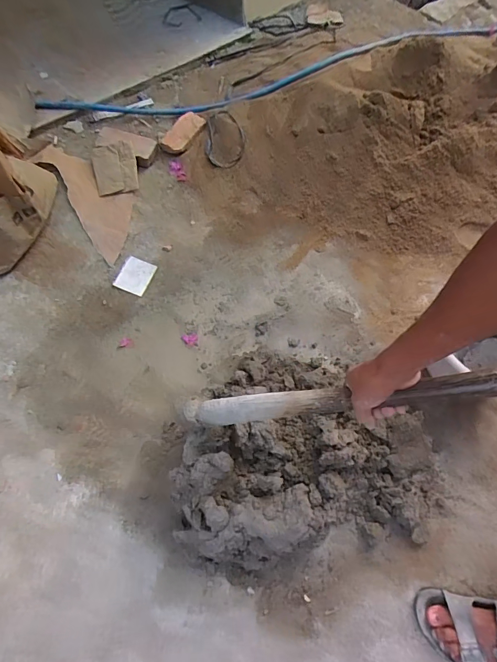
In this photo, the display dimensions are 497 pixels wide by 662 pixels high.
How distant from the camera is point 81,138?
121.3 centimetres

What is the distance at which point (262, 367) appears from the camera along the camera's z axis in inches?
36.09

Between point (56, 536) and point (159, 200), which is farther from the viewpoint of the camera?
point (159, 200)

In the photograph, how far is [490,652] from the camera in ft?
1.95

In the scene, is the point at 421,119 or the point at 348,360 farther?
the point at 421,119

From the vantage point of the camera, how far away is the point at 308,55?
4.305ft

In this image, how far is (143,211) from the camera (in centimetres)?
115.1

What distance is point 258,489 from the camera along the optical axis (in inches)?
28.41

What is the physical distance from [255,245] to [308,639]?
0.94 meters

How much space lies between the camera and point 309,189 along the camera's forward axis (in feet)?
3.91

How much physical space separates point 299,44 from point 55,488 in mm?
1569

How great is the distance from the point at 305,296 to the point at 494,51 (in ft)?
4.23

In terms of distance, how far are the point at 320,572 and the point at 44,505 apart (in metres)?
0.56

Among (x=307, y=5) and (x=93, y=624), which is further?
(x=307, y=5)

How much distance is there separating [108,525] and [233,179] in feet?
3.26

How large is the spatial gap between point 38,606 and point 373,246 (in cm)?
112.1

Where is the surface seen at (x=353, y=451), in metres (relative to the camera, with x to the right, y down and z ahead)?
(0.186, 0.215, 0.694)

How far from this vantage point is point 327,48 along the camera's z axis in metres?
1.35

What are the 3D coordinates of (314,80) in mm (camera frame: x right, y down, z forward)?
(205, -775, 1203)

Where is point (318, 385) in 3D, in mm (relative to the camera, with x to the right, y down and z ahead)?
(155, 121, 860)

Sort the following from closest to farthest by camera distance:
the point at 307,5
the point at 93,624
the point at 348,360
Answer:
the point at 93,624, the point at 348,360, the point at 307,5

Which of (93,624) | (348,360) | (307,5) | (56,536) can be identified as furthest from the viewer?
(307,5)

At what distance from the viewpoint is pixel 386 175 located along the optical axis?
1128 mm
